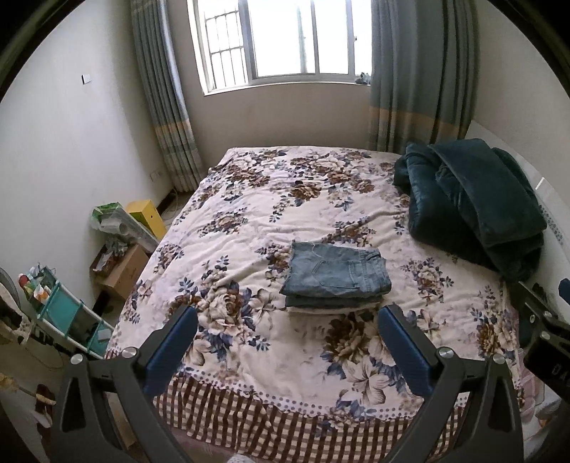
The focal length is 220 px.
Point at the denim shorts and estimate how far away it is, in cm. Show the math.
Pixel: (321, 270)
Edges: (289, 268), (388, 276)
Span in the image = sqrt((388 - 289)^2 + (276 - 268)^2) = 99 px
True span ≈ 32.1 cm
Depth = focal length * true span / span in the image = 220 * 32.1 / 99 = 71.3 cm
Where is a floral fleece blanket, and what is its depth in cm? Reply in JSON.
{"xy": [268, 381], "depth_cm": 56.0}
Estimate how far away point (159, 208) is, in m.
2.09
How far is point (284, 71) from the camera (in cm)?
150.2
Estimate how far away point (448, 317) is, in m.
0.63
